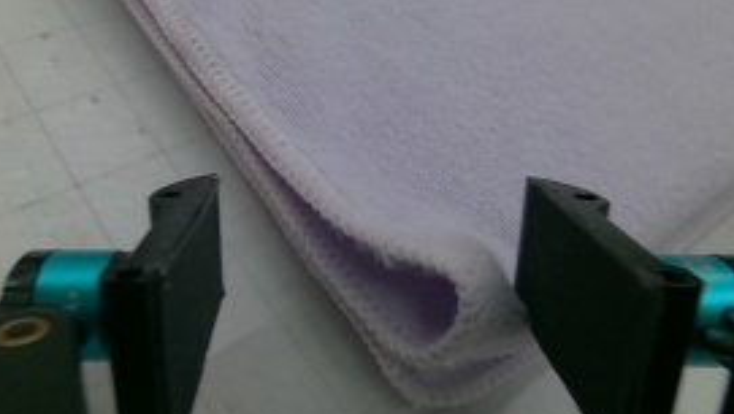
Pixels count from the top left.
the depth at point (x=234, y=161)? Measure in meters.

0.131 m

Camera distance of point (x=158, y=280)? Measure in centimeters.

6.5 cm

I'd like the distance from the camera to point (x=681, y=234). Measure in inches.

6.0 in

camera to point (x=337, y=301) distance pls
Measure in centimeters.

11.5 cm

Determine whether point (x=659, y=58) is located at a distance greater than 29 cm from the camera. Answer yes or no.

no

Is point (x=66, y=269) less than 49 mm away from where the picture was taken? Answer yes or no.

no

